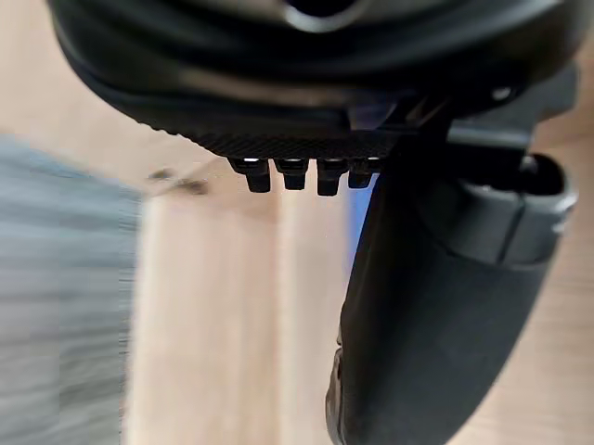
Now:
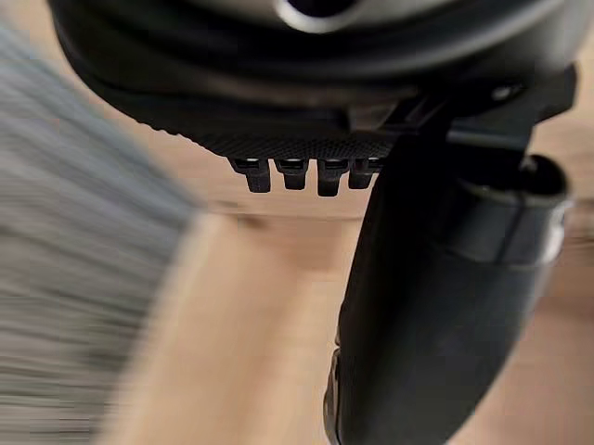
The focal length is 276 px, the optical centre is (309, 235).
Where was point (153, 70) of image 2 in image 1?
on the gripper
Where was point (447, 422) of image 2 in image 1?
on the gripper
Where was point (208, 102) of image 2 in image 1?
on the gripper
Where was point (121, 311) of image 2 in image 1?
[91, 332]
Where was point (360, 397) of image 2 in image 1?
on the gripper
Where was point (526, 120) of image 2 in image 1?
on the gripper
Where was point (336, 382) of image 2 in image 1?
on the gripper
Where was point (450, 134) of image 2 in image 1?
on the gripper
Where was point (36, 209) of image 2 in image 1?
out of view
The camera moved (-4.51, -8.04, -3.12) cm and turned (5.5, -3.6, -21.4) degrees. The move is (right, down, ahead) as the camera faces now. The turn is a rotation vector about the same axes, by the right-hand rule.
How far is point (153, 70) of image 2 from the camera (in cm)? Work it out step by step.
In image 1: it moves with the camera, so can't triangulate
Depth by eye ≈ 4.8 cm
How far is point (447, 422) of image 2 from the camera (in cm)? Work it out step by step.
In image 1: it moves with the camera, so can't triangulate
Depth by eye ≈ 6.4 cm
